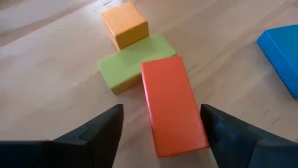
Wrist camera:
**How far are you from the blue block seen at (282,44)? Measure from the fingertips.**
11.5cm, roughly.

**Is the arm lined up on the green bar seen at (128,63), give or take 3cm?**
no

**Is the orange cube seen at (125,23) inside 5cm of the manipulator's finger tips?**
no

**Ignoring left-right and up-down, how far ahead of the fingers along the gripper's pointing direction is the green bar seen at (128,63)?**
Roughly 2.9cm.

